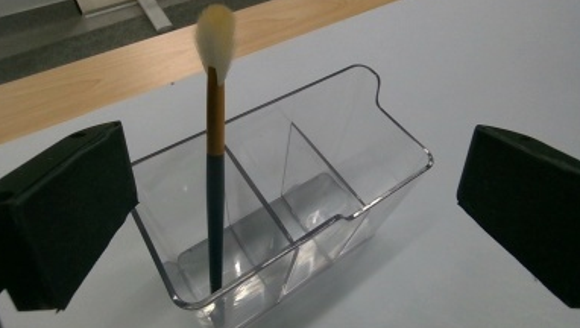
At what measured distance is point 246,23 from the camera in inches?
15.39

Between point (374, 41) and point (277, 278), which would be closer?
point (277, 278)

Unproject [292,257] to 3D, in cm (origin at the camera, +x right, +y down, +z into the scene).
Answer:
(0.1, 3.5, 12.2)

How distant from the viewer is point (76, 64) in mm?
331

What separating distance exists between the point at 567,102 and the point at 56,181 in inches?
16.13

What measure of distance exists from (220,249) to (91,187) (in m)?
0.10

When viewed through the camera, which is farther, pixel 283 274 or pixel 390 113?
pixel 390 113

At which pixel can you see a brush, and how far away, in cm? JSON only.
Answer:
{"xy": [214, 181], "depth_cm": 14.0}

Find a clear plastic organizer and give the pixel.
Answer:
(336, 189)

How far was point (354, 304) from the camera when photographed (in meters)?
0.20

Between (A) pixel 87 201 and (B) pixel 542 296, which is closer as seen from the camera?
(A) pixel 87 201

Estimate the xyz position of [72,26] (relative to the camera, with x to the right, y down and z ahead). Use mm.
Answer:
(-969, -611, 1422)

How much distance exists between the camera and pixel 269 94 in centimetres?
29.8

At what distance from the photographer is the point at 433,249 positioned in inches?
8.87

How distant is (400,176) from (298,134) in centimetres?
6.1

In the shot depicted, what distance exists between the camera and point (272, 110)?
15.3 cm

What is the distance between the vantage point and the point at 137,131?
0.26m

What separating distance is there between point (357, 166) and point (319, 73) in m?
0.14

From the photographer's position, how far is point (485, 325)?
0.20 meters
